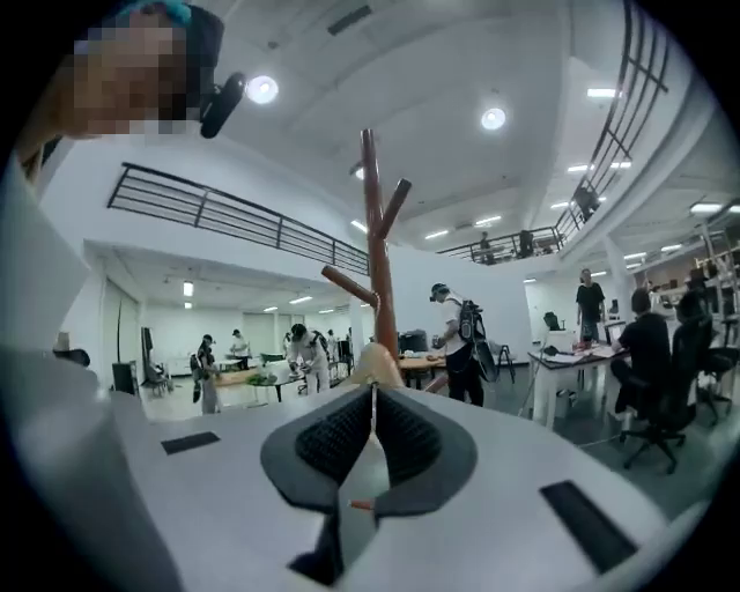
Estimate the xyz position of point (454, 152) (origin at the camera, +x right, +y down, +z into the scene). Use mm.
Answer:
(2195, -3905, 3658)

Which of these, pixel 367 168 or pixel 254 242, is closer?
pixel 367 168

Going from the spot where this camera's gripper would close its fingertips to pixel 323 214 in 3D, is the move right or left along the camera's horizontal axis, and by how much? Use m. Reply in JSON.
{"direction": "left", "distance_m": 1.467}

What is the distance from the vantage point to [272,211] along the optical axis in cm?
327.2

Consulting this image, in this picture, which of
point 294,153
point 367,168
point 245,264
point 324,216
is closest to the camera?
point 367,168

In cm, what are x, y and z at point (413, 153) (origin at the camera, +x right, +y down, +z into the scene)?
(105.2, -379.3, 379.1)

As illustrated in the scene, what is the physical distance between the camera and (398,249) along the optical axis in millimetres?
5474

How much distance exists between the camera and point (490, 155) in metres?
3.540

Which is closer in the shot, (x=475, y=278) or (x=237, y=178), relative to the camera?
(x=237, y=178)

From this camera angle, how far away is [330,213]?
5017 mm

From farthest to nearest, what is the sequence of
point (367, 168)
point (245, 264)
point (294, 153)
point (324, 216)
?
point (324, 216)
point (294, 153)
point (245, 264)
point (367, 168)

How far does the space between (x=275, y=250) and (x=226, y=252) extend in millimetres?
973

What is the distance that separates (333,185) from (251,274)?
3.536m

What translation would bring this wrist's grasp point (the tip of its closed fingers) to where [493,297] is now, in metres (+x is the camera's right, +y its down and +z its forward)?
(2.976, -0.032, 3.744)

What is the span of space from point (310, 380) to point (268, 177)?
4510 millimetres

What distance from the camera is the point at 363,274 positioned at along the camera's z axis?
18.027ft

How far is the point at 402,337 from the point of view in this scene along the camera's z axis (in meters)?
4.133

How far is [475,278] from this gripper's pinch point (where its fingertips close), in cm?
488.4

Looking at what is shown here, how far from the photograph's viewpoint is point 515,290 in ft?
11.774

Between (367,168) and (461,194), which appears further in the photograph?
(461,194)

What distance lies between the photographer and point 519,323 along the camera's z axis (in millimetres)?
3404

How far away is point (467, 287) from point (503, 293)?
2.999ft

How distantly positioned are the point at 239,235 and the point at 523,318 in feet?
20.577

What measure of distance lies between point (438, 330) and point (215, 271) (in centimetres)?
516.8

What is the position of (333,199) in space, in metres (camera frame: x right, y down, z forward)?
(-1.282, -3.140, 5.135)

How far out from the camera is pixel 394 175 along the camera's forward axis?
177.25 inches
